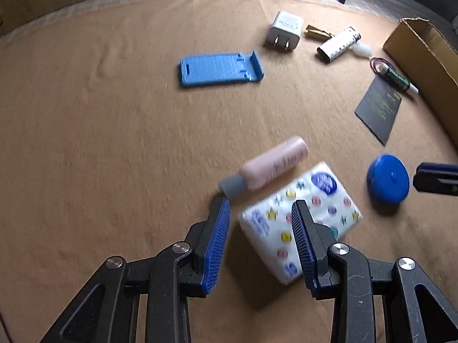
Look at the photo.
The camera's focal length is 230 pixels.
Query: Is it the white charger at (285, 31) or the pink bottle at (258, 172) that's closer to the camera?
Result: pink bottle
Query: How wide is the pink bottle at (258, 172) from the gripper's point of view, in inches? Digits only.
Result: 0.8
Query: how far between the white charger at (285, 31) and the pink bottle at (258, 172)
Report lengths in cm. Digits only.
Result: 16.8
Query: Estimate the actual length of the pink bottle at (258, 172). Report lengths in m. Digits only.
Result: 0.070
